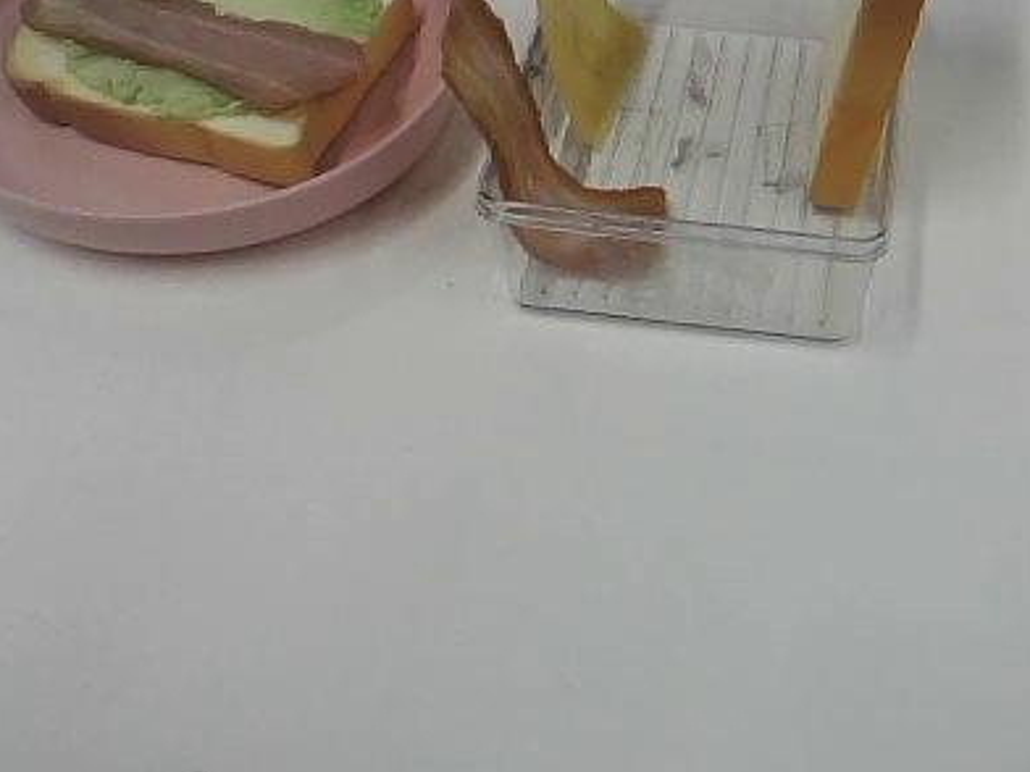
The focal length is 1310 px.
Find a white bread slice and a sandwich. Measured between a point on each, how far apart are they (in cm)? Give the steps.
White bread slice: pixel (277, 148), depth: about 45.7 cm
Sandwich: pixel (224, 59), depth: about 47.0 cm
Difference in the image plane: about 4.2 cm
Depth difference = 47.0 - 45.7 = 1.3 cm
Straight-line distance = sqrt(difference in the image plane^2 + depth difference^2) = sqrt(4.2^2 + 1.3^2) = 4.4 cm
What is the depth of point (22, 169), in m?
0.474
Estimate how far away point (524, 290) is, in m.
0.441
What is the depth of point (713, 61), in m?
0.530
